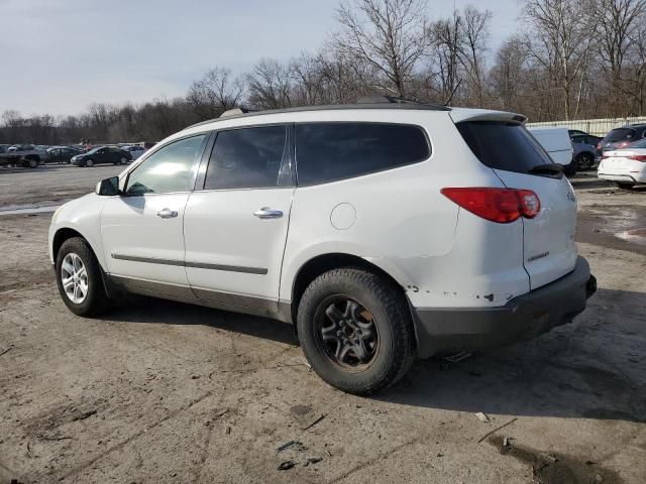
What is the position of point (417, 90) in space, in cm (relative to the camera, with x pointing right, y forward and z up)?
(398, 2341, 641)

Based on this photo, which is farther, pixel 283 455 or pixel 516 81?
pixel 516 81

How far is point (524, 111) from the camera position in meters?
47.0

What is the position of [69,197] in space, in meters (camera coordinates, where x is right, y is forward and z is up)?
(-8.56, 18.70, 1.52)

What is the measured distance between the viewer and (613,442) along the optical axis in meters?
2.94

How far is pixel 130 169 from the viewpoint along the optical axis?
4.94m

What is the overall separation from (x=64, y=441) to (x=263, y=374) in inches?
52.0

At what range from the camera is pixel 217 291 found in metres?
4.19

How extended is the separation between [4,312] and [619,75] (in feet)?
152

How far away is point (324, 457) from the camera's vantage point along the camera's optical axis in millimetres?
2912

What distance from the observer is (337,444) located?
303 centimetres

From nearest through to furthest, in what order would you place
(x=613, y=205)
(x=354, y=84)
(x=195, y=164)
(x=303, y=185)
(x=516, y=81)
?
(x=303, y=185), (x=195, y=164), (x=613, y=205), (x=354, y=84), (x=516, y=81)

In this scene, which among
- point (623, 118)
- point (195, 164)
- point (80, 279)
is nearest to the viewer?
point (195, 164)

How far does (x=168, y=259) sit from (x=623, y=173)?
12.8 meters

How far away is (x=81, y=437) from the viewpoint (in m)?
3.18

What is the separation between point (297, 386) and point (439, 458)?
1.16m

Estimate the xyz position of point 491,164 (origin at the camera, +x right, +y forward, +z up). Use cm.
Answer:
(98, 322, 45)

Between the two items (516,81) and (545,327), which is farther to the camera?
(516,81)

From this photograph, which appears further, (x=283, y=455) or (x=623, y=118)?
(x=623, y=118)

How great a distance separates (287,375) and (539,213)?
6.53ft

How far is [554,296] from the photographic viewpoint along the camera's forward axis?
323 centimetres

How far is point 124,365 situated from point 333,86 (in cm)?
2556

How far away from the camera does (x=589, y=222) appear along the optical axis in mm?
10031
